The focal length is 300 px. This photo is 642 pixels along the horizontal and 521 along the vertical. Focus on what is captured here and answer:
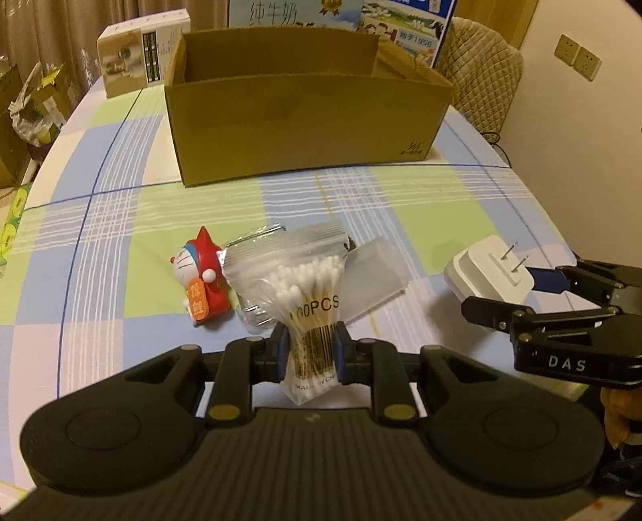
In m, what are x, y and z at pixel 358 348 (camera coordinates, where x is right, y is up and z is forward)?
(0.017, -0.035, 0.107)

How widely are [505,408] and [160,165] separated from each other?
396 mm

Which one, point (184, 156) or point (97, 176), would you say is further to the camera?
point (97, 176)

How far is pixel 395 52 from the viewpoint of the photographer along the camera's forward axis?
378mm

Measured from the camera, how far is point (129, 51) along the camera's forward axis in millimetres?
365

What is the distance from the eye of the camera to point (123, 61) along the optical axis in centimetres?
37.5

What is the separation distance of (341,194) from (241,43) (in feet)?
0.93

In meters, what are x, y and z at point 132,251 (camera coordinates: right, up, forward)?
(-0.179, 0.004, 0.259)

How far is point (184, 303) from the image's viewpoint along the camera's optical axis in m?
0.23

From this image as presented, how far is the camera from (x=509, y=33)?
23.86 inches

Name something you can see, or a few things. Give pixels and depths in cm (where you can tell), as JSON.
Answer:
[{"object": "clear plastic case", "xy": [377, 269]}, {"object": "open cardboard box", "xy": [305, 116], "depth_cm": 28.6}]

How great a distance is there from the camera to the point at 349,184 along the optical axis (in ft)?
1.15

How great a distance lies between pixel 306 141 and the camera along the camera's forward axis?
31.6 centimetres

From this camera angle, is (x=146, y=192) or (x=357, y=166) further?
(x=357, y=166)

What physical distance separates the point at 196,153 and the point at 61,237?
0.616 ft

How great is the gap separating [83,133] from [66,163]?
3.05 inches

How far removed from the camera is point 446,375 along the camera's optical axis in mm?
74
